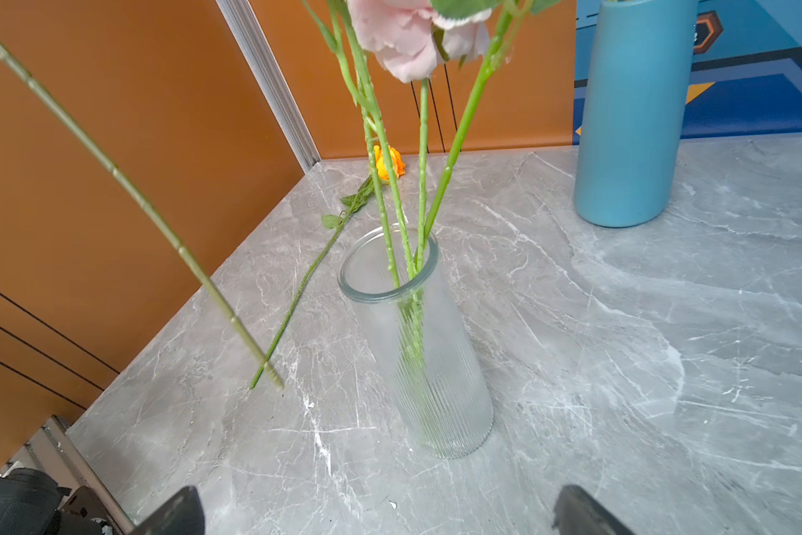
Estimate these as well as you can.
(1) Alignment to the blue vase near (643, 45), two components please: lateral and vertical. (in cm) Tell me briefly.
Solution: The offset is 23.5 cm right and 13.4 cm up.
(2) From the tips of the fingers, how far forward along the approach axis is the blue vase near (643, 45)? (in cm) Tell me briefly.
Solution: Still 30.6 cm.
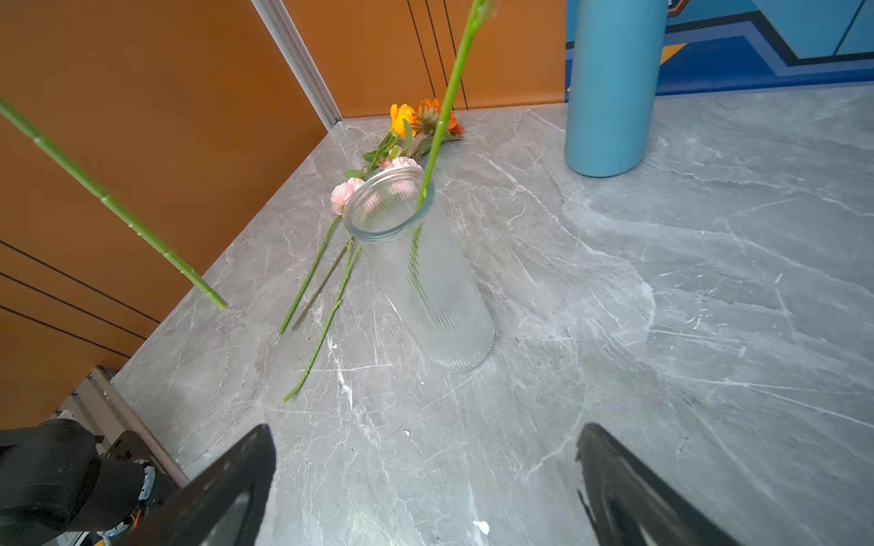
(3) Alignment to the blue vase near (620, 27), two components please: lateral and vertical. (in cm) Tell me briefly.
Solution: The offset is 19.4 cm right and 14.6 cm up.
(4) From the tips of the fingers, how far forward along the approach axis is the blue vase near (620, 27)? (in cm) Tell me briefly.
Solution: Still 30.0 cm.
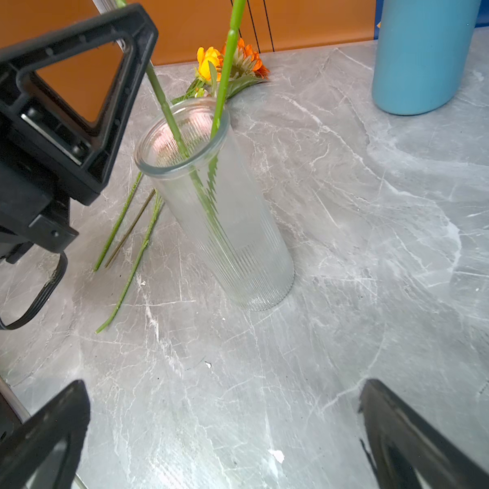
(5) Alignment to the blue vase near (426, 33), two components please: lateral and vertical. (in cm) Tell me briefly.
Solution: The offset is 21.7 cm right and 13.6 cm up.
(6) From the tips of the fingers, how far forward along the approach axis is the blue vase near (426, 33)? (in cm) Tell me briefly.
Solution: Still 28.6 cm.
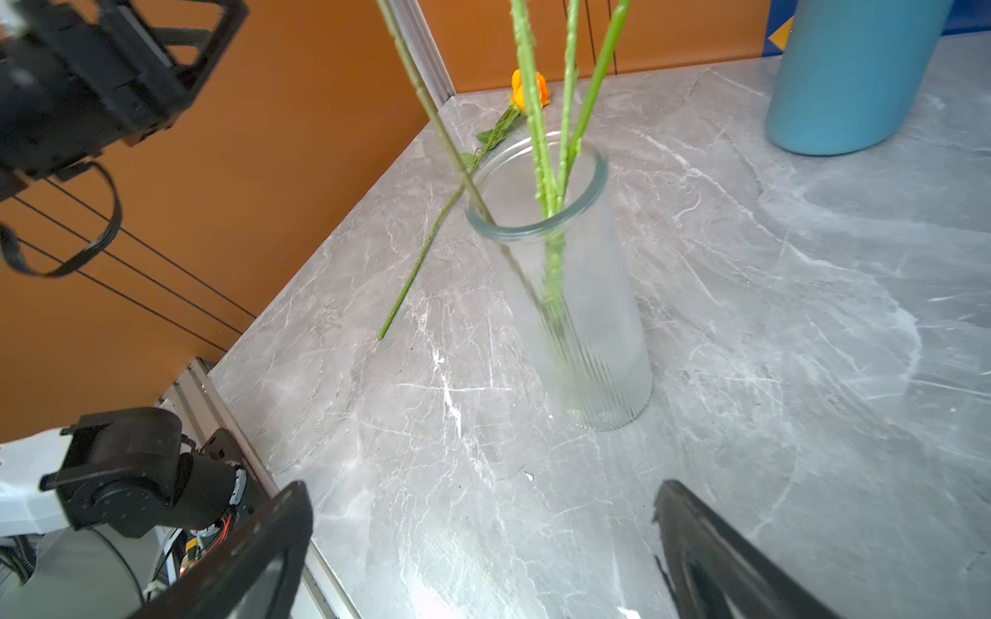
(7) Alignment to the blue vase near (862, 46), two components please: lateral and vertical. (in cm) Tell me briefly.
Solution: The offset is 29.2 cm right and 12.9 cm up.
(8) From the tips of the fingers, how far forward along the approach axis is the blue vase near (862, 46)? (in cm) Tell me briefly.
Solution: Still 25.2 cm.
